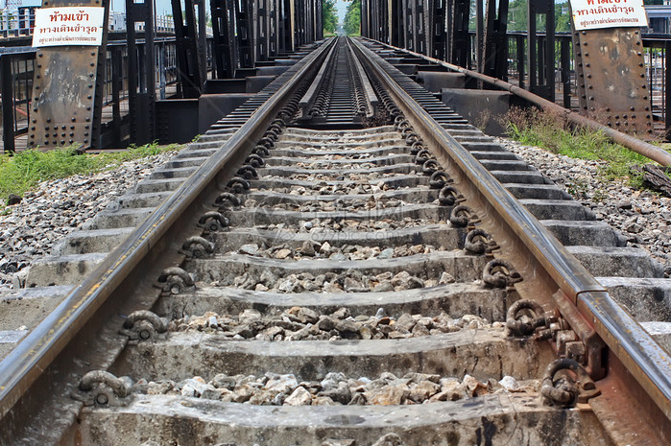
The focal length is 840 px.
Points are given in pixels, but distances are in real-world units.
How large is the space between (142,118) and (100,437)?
9.04 metres

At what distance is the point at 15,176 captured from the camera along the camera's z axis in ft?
24.2

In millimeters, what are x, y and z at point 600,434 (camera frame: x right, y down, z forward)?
(649, 520, 2076)

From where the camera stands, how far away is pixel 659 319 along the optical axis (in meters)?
2.94

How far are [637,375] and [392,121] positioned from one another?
6.38 metres

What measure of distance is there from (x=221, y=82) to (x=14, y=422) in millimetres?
12122

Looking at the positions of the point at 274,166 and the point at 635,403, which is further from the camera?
the point at 274,166

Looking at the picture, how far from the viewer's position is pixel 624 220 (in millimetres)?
5148

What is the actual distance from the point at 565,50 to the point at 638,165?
609 centimetres

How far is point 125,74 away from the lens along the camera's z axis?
2267 cm

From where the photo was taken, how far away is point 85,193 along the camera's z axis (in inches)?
253

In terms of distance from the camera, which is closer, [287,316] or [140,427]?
[140,427]

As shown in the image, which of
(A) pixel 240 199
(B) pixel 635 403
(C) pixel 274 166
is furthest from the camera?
(C) pixel 274 166

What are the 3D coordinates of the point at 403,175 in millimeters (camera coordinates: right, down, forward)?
(441, -311, 5468)

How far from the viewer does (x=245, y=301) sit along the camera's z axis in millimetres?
3045

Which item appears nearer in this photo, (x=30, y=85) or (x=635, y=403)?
(x=635, y=403)

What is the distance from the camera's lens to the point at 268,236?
397cm

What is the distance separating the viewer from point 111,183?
6722 mm

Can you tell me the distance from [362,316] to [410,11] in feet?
95.6

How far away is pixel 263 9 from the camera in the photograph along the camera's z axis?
997 inches

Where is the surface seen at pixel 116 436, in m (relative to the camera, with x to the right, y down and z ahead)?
(-0.56, 0.55, 2.17)

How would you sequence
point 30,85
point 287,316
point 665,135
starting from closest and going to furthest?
1. point 287,316
2. point 665,135
3. point 30,85

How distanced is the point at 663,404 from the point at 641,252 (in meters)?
1.70
